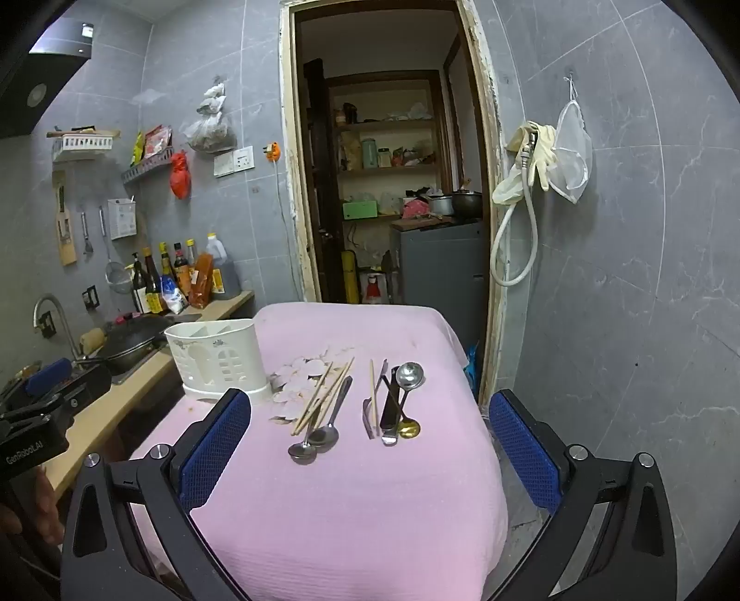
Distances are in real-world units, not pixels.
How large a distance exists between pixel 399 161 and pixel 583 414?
206.9 centimetres

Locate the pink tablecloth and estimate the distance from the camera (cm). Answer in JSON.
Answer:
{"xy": [352, 509], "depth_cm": 24.4}

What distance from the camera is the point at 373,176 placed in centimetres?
210.3

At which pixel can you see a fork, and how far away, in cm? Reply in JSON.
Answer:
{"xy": [367, 420], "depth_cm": 37.6}

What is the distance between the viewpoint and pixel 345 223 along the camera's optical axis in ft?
6.959

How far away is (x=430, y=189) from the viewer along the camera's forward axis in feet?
6.559

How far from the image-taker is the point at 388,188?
2132 mm

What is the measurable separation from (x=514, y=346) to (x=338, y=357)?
853 mm

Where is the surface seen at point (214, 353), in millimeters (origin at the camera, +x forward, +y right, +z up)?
(395, -237, -71)

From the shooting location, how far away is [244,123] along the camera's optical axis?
2.667ft

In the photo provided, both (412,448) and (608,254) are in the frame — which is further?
(608,254)

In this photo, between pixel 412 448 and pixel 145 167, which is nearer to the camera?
pixel 412 448

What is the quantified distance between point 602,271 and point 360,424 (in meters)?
0.651

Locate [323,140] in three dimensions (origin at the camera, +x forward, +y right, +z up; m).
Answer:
(1.588, -0.282, 1.081)

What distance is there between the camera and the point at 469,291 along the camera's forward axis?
140.3cm

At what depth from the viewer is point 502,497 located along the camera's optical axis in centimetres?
23.1

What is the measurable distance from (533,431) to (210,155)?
3.936 ft

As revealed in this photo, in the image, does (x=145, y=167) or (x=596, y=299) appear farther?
(x=145, y=167)

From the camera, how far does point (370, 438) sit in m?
0.343
